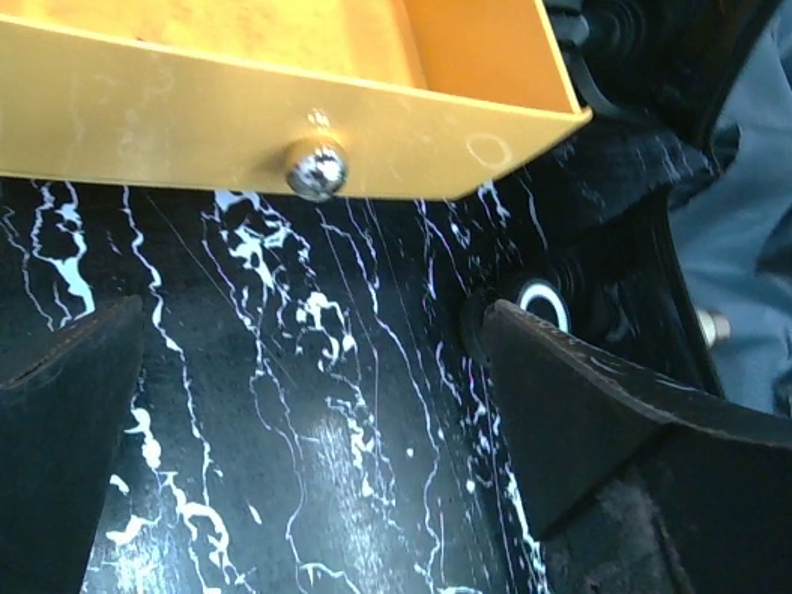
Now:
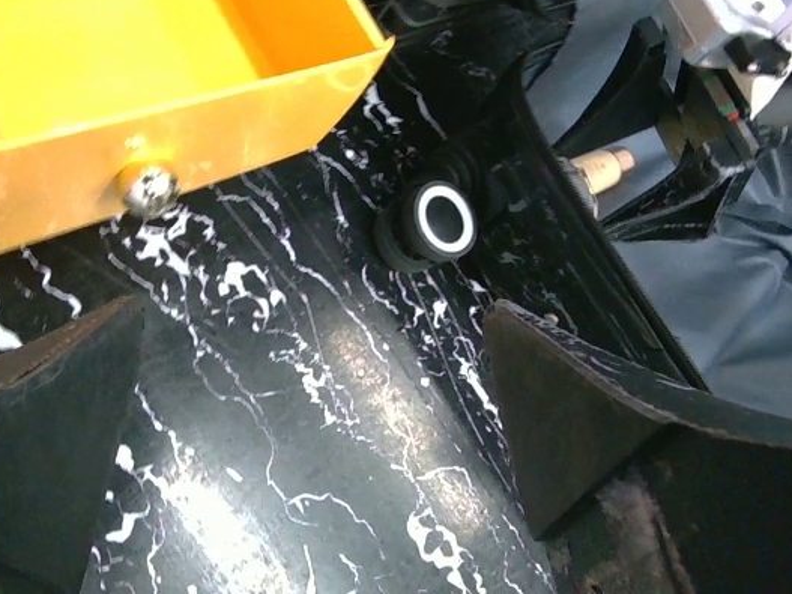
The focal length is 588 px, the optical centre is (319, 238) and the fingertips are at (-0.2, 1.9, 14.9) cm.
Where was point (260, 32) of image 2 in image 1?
[433, 72]
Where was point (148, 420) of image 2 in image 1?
[187, 422]
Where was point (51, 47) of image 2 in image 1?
[243, 15]
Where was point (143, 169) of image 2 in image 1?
[317, 149]
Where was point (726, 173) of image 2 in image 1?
out of view
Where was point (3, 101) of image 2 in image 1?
[186, 46]
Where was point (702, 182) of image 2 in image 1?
out of view
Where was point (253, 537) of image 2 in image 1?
[252, 589]
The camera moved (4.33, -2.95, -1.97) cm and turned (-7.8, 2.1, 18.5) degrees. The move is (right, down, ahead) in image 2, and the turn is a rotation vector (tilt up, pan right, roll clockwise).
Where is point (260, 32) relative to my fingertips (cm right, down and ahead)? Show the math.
In image 1: (433, 72)
Lens distortion: small
Corrected for the turn = (433, 72) rotated by (7.8, -2.1, -18.5) degrees = (342, -42)
Parallax in x = 342 - 260 = 82 px
Pixels from centre = 342 - 319 = 23 px
Depth = (focal length * move right - pixels from centre * move ahead) / parallax = (588 * 4.33 - 23 * (-1.97)) / 82 = (2546.04 - (-45.31)) / 82 = 2591.35 / 82 = 31.6 cm
Right of the camera = (x - centre x) * depth / focal length = (260 - 319) * 31.6 / 588 = -3.2 cm
Down from the camera = (y - centre y) * depth / focal length = (32 - 238) * 31.6 / 588 = -11.1 cm
Offset = (right, down, depth) - fingertips = (-3.2, -11.1, 31.6) - (-0.2, 1.9, 14.9) = (-3.0, -13.0, 16.7) cm
Between the fingers? no
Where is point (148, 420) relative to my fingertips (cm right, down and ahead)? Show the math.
In image 1: (187, 422)
Lens distortion: small
Corrected for the turn = (187, 422) rotated by (7.8, -2.1, -18.5) degrees = (221, 374)
Parallax in x = 221 - 148 = 73 px
Pixels from centre = 221 - 319 = -98 px
Depth = (focal length * move right - pixels from centre * move ahead) / parallax = (588 * 4.33 - (-98) * (-1.97)) / 73 = (2546.04 - 193.06) / 73 = 2352.98 / 73 = 32.2 cm
Right of the camera = (x - centre x) * depth / focal length = (148 - 319) * 32.2 / 588 = -9.4 cm
Down from the camera = (y - centre y) * depth / focal length = (420 - 238) * 32.2 / 588 = 10.0 cm
Offset = (right, down, depth) - fingertips = (-9.4, 10.0, 32.2) - (-0.2, 1.9, 14.9) = (-9.2, 8.1, 17.3) cm
Between the fingers? no
